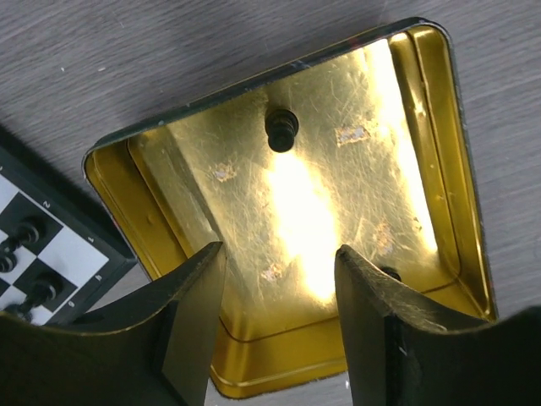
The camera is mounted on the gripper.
ok so the point at (322, 271) and the point at (79, 71), which one is further away from the camera in this shot -> point at (322, 271)
I wonder if the point at (182, 249) is further away from the camera than the point at (347, 346). -> yes
what is distance of the gold tin @ (438, 169) to the camera
I need it in centimeters. -> 21.0
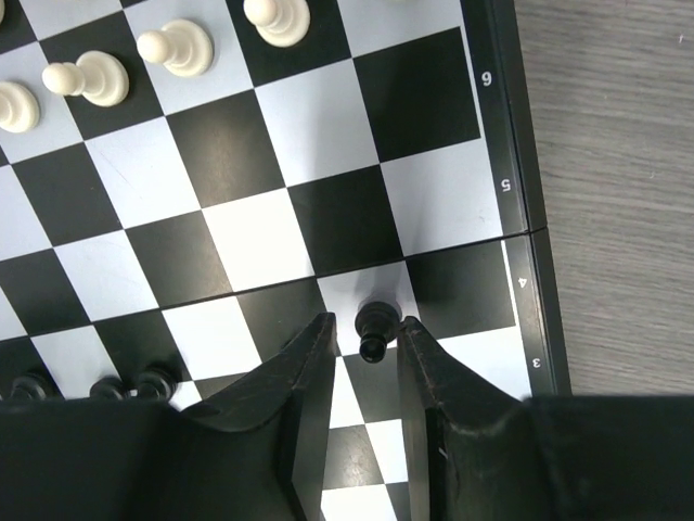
ok so the point at (200, 114) and the point at (50, 224), which one is further away from the camera in this shot -> point at (50, 224)
what is distance of the black pawn @ (375, 320) to the camera
I need it in centimeters. -> 15.7
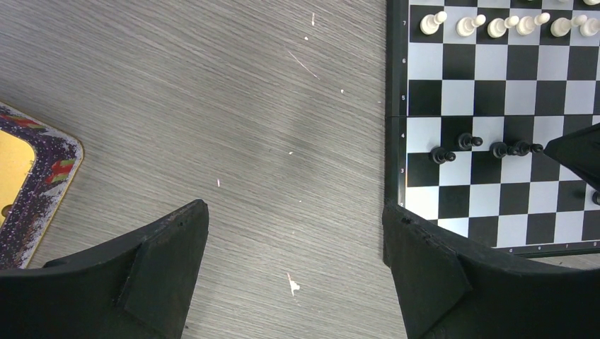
what is distance of the board @ (488, 78) to the camera
I need it in centimeters. -> 27.5
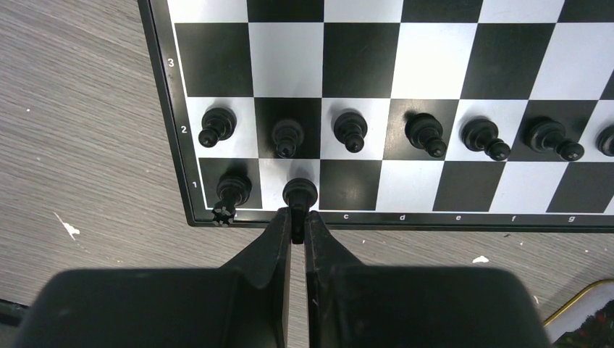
what is distance of the board @ (434, 51) to the camera
I need it in centimeters. -> 13.3
